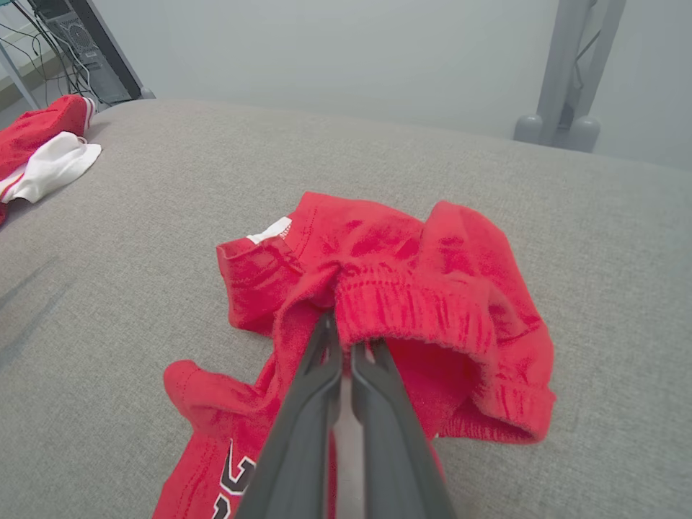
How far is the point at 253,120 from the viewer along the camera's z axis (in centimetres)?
43.3

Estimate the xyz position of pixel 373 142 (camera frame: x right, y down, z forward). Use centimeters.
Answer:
(2.7, -11.3, 35.0)

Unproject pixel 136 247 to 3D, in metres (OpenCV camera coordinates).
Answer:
(-0.178, -0.010, 0.301)

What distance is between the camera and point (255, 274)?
7.39 inches

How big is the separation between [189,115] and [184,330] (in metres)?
0.362

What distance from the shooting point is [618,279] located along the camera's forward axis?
209mm

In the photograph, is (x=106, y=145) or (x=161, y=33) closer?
(x=106, y=145)

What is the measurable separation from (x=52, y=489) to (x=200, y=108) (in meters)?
0.456

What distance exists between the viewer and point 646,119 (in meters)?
0.478

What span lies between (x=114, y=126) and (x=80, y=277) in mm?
312

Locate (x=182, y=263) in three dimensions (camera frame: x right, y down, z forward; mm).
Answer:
(-127, 4, 277)

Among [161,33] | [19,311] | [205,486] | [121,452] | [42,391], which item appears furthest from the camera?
[161,33]

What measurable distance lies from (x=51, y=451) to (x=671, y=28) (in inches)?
27.46

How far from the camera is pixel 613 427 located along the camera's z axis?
0.161m

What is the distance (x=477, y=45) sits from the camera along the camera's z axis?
50.8 cm

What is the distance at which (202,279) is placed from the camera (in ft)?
0.863

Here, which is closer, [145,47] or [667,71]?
[667,71]

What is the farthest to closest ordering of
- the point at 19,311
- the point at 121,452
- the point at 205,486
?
1. the point at 19,311
2. the point at 121,452
3. the point at 205,486

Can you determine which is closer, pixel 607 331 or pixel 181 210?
pixel 607 331

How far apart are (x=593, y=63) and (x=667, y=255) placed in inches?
14.89

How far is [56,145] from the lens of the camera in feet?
1.326

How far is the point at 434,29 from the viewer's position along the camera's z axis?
521 mm

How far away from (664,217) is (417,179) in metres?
0.170
